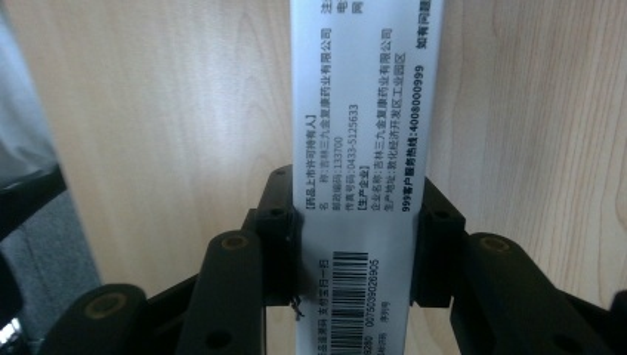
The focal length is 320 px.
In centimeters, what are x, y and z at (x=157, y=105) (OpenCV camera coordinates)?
(-8.9, -4.1, 18.4)

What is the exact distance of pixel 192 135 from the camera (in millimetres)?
189

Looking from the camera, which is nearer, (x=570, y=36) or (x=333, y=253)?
(x=333, y=253)

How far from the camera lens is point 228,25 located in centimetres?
16.7

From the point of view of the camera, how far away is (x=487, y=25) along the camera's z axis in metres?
0.16

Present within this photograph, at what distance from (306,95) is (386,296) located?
2.15 inches

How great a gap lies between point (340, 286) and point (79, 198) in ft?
0.66

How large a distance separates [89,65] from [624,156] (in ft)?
1.01

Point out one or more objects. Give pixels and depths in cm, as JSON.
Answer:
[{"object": "carton", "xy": [365, 178], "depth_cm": 7.5}]

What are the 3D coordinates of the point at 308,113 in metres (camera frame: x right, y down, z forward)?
(-0.001, -0.014, 0.071)

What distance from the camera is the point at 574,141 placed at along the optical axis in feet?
0.60

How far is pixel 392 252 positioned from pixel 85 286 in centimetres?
122.3

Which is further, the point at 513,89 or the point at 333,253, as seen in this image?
the point at 513,89

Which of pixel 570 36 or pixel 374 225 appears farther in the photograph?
pixel 570 36

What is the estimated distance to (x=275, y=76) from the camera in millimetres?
176

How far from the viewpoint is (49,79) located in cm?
18.0

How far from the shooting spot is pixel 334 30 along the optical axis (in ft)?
0.22

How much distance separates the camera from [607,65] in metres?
0.17
